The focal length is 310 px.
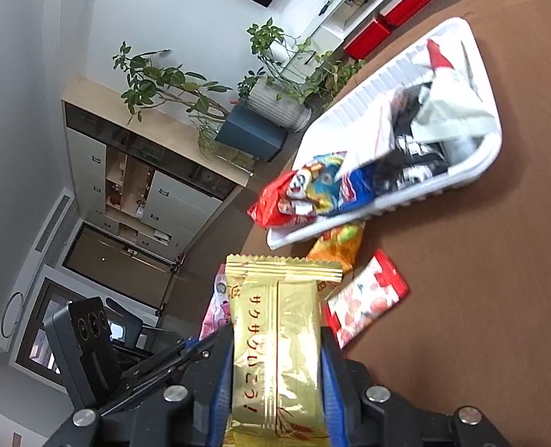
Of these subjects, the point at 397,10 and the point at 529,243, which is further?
the point at 397,10

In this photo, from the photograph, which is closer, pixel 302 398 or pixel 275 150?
pixel 302 398

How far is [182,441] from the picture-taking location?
58 mm

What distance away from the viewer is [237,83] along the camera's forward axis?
2.366m

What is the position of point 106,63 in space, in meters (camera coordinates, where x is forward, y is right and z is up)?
(2.417, -1.606, 1.597)

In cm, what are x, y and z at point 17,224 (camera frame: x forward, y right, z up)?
(301.2, -331.7, 9.7)

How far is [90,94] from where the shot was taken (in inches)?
102.92

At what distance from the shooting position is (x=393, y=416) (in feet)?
0.202

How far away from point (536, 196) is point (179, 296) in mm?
4081

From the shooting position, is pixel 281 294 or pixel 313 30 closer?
pixel 281 294

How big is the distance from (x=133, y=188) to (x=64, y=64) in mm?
2000

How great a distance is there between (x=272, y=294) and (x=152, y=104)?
9.302ft

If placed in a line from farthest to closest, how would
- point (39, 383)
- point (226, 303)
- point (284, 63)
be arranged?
point (39, 383), point (284, 63), point (226, 303)

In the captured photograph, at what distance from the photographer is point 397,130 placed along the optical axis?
18.0 cm

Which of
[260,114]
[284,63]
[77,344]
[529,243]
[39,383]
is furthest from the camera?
[39,383]

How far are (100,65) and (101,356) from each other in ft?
10.621

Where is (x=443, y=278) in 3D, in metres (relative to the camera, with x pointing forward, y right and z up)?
(0.151, 0.092, -0.028)

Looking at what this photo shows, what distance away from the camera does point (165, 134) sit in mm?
2843

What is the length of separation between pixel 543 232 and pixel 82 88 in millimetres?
3580

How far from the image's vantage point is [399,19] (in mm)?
1436

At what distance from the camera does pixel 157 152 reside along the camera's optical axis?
3065 mm

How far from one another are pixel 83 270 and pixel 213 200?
2.952 meters

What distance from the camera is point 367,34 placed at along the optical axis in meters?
1.599
